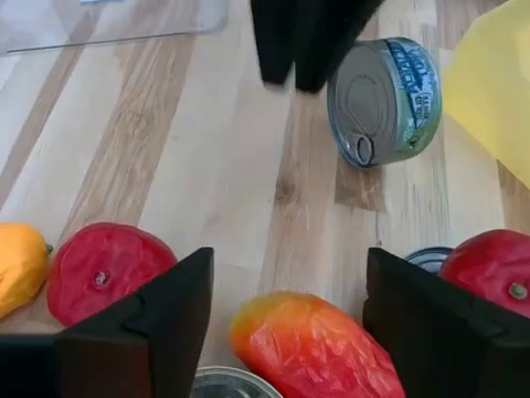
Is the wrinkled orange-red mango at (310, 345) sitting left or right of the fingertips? My answer: right.
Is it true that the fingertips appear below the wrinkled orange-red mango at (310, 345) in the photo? No.
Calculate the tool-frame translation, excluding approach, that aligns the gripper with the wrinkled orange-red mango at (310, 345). Move the gripper 0.015 m right and 0.070 m down.
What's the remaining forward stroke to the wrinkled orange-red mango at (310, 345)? That'd be 0.042 m.
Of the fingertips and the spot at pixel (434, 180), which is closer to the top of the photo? The spot at pixel (434, 180) is nearer the top of the photo than the fingertips.
